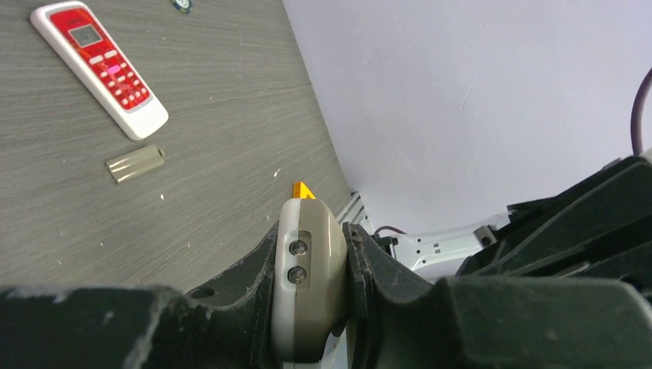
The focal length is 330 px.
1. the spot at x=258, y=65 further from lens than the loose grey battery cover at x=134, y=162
Yes.
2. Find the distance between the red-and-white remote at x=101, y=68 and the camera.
Approx. 12.4 inches.
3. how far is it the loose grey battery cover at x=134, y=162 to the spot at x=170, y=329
Approx. 13.8 inches.
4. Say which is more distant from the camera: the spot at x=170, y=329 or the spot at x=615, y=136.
The spot at x=615, y=136.
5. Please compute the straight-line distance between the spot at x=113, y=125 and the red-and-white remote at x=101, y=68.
Approx. 2.1 inches.
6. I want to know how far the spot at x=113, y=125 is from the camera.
Approx. 12.9 inches.
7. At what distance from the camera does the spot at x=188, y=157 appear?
Approx. 16.0 inches.
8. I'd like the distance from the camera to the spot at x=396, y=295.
Approx. 2.6 inches.
